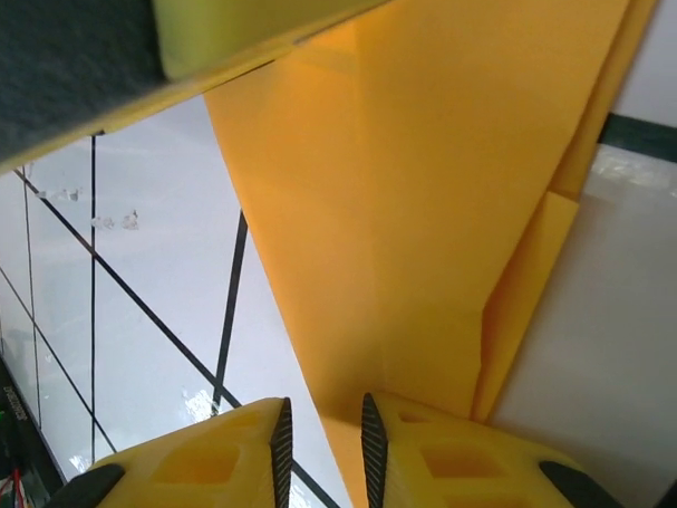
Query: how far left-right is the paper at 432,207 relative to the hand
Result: right: 18 mm
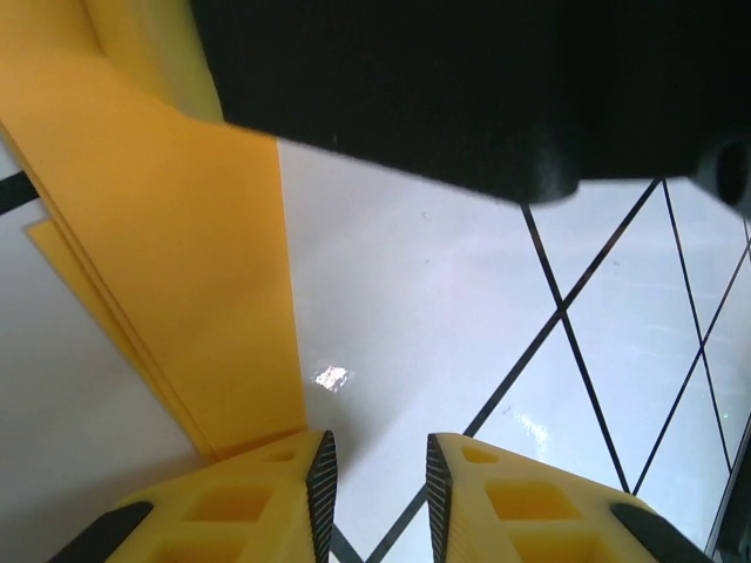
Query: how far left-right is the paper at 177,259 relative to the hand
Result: left: 34 mm
